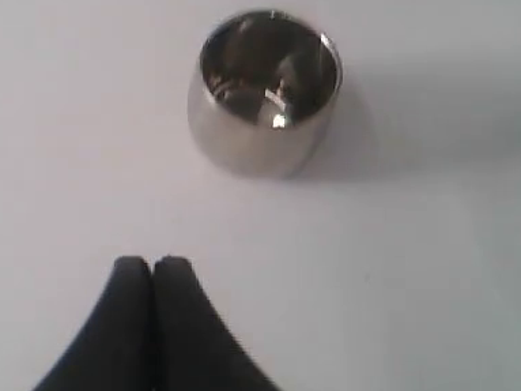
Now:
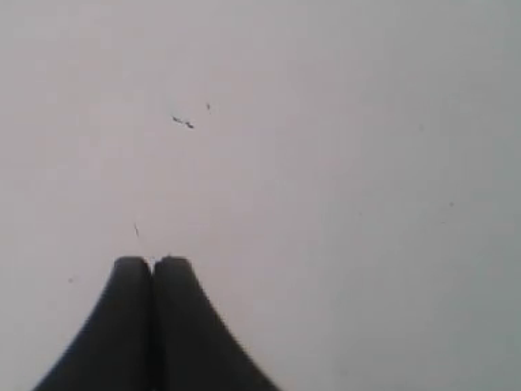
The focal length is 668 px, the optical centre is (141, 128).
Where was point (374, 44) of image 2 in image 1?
hidden
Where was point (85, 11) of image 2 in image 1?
out of view
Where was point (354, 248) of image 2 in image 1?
out of view
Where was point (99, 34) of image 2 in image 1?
out of view
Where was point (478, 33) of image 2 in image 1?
hidden
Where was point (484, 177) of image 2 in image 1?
out of view
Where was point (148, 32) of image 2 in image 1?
out of view
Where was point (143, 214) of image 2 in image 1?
out of view
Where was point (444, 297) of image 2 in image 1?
out of view
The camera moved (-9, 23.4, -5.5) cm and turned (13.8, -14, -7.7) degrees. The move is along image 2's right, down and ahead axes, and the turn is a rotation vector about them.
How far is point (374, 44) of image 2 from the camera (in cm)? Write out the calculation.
Same point in image 1: hidden, so can't triangulate
Estimated depth: about 36.1 cm
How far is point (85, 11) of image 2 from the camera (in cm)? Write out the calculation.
Same point in image 1: out of view, so can't triangulate
Estimated depth: about 42.2 cm
